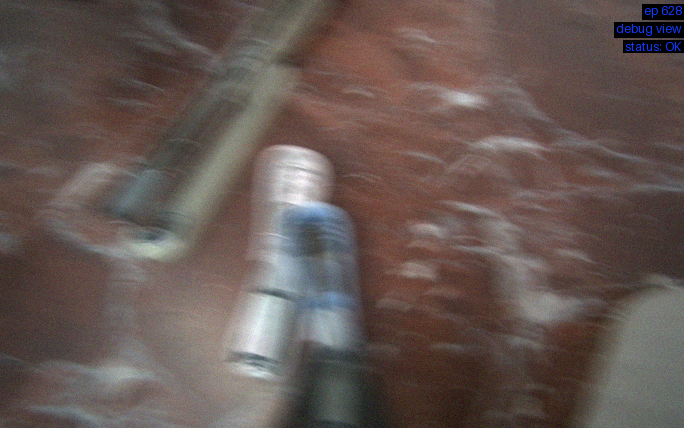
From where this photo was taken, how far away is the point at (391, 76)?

7.3 inches

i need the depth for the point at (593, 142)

6.6 inches

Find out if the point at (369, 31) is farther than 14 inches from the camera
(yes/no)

no

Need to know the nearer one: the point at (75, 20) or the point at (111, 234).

the point at (111, 234)

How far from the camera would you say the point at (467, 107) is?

7.0 inches

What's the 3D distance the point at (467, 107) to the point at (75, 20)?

12.9 inches

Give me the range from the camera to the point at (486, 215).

6.1 inches

